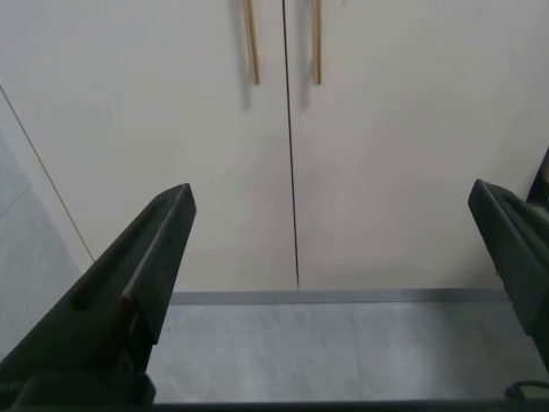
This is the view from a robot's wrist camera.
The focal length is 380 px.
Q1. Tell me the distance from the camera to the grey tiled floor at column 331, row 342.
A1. 80.7 centimetres.

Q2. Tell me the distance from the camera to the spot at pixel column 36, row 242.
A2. 66.7 centimetres.

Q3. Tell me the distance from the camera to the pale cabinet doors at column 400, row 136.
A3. 55.1 centimetres.

